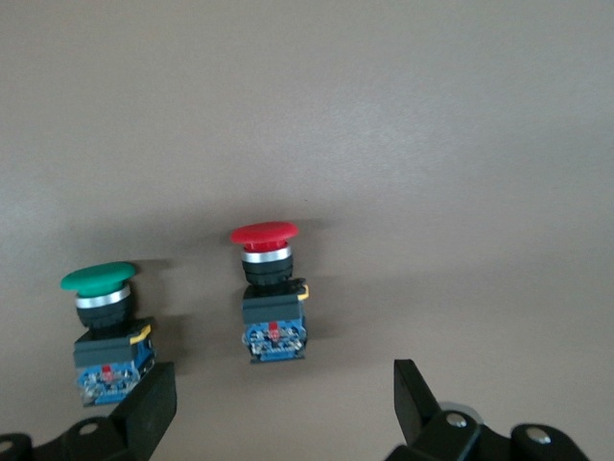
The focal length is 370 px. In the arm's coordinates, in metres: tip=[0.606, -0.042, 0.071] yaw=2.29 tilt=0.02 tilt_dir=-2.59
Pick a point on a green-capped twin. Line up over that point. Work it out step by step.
Green-capped twin: pixel (106, 327)
Where the gripper would land: (289, 327)
Offset right in the picture ≈ -0.109 m
Offset up in the picture ≈ -0.002 m
Picture right, in the arm's axes = (cos(yaw), sin(yaw)) = (cos(2.29), sin(2.29)) = (-0.659, 0.752)
Picture up, in the arm's axes = (-sin(yaw), cos(yaw)) = (-0.752, -0.659)
Move = offset right * picture right + offset up * picture up = -0.109 * (-0.659, 0.752) + (-0.002) * (-0.752, -0.659) = (0.073, -0.081) m
Target = tip + move = (0.606, -0.042) + (0.073, -0.081) = (0.679, -0.123) m
Distance to move = sqrt(0.073^2 + (-0.081)^2) = 0.109 m
Lined up before the move (within 0.02 m)? 0.109 >= 0.02, so no
